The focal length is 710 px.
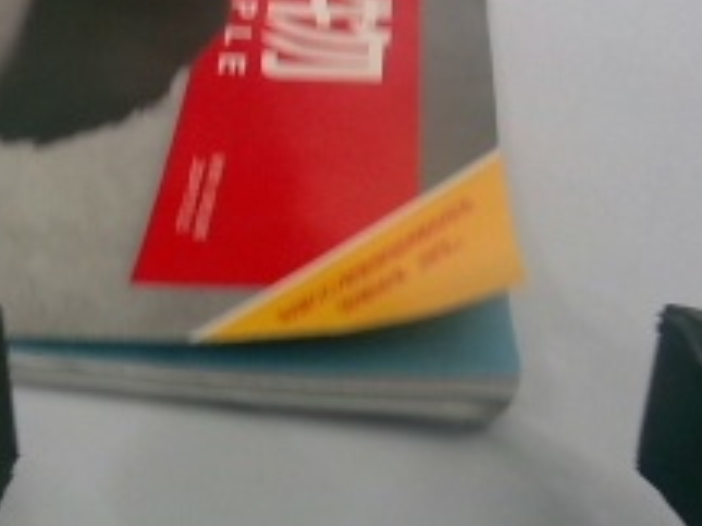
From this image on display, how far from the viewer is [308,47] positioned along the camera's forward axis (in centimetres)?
16.1

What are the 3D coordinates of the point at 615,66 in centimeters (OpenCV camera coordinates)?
(5.8, -4.3, 16.8)

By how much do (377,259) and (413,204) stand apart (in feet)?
0.049

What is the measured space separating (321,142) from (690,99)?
0.268ft

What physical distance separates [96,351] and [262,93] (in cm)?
6.7

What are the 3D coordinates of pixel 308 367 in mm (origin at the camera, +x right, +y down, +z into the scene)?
(-7, 17, 118)

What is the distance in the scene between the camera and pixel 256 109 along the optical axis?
150mm

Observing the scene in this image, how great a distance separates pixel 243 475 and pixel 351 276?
0.039m

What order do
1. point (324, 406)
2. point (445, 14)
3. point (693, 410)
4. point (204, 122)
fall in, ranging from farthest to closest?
point (445, 14), point (204, 122), point (324, 406), point (693, 410)

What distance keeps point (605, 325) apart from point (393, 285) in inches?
1.52

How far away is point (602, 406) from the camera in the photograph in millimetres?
122

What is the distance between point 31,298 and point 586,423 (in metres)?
0.098

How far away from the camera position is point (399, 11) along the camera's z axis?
169mm

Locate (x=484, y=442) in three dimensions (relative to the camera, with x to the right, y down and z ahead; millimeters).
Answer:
(21, 29, 117)

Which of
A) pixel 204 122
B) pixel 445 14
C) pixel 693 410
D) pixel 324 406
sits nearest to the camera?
pixel 693 410

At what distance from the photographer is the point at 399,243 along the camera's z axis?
131mm

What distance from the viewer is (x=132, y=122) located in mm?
146

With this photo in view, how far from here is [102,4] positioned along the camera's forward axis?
0.540ft

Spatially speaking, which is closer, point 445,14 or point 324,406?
point 324,406

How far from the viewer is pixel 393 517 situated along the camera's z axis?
0.109 metres

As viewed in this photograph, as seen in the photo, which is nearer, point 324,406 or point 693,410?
point 693,410

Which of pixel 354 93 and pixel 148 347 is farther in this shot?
pixel 354 93

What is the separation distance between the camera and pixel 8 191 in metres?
0.135
